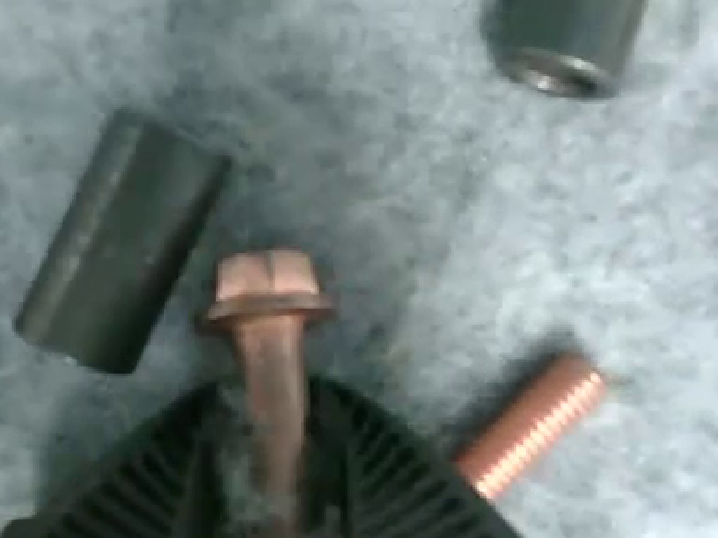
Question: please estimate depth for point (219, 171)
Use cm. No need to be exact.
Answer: Approximately 10 cm.

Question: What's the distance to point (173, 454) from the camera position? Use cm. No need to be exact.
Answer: Roughly 10 cm.

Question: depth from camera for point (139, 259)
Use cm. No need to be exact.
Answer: 10 cm or so.

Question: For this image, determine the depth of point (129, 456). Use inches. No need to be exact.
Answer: The camera is 4 in from point (129, 456).

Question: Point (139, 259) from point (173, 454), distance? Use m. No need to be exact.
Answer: Straight line: 0.03 m.

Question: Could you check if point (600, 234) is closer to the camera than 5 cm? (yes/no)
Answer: no

